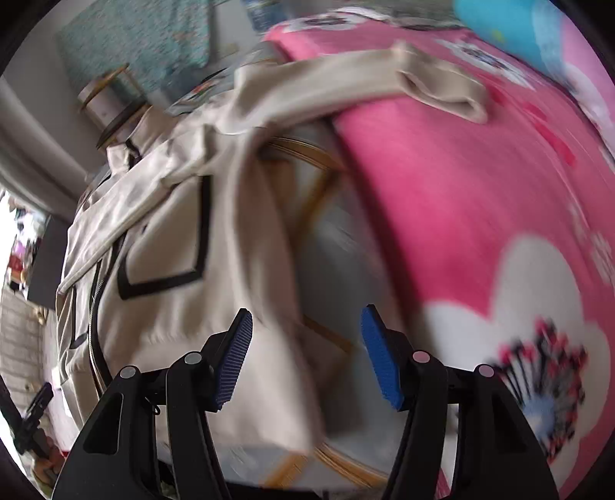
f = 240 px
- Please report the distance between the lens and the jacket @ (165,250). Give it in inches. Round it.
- 8 in.
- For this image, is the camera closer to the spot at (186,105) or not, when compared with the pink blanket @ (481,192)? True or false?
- False.
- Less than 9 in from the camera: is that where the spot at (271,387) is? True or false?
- True.
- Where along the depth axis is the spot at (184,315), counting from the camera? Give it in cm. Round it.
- 18 cm.
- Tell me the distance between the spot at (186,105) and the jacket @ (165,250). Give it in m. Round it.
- 0.41 m.
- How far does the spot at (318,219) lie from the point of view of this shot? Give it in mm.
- 178 mm.
